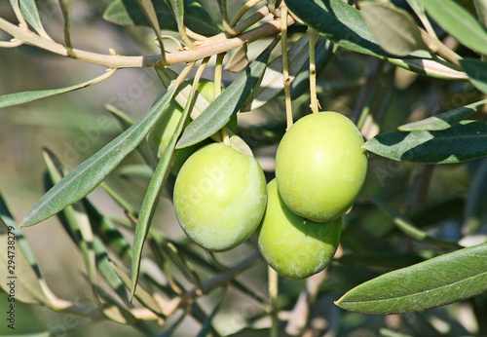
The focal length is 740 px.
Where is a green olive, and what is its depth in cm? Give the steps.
Location: (320, 166)
Endpoints: (313, 220), (329, 111)
Size in pixels = √((329 − 313)² + (220 − 111)²) = 110 px
Physical size ≈ 2.4 cm
Distance = focal length × physical size / size in pixels = 740 × 2.4 / 110 = 16.1 cm
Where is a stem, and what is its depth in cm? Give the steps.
Location: (285, 67)
Endpoints: (282, 7), (288, 129)
Size in pixels = √((288 − 282)² + (129 − 7)²) = 122 px
Physical size ≈ 2.8 cm
Distance = focal length × physical size / size in pixels = 740 × 2.8 / 122 = 17.0 cm
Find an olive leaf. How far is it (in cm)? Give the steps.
Location: (94, 166)
Endpoints: (24, 226), (176, 86)
Size in pixels = √((176 − 24)² + (226 − 86)²) = 207 px
Physical size ≈ 4.7 cm
Distance = focal length × physical size / size in pixels = 740 × 4.7 / 207 = 16.8 cm
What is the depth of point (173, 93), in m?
0.172
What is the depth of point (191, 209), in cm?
16.6
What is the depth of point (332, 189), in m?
0.158
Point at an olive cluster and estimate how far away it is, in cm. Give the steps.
Location: (278, 204)
Endpoints: (174, 194), (359, 188)
Size in pixels = √((359 − 174)² + (194 − 188)²) = 185 px
Physical size ≈ 4.1 cm
Distance = focal length × physical size / size in pixels = 740 × 4.1 / 185 = 16.4 cm
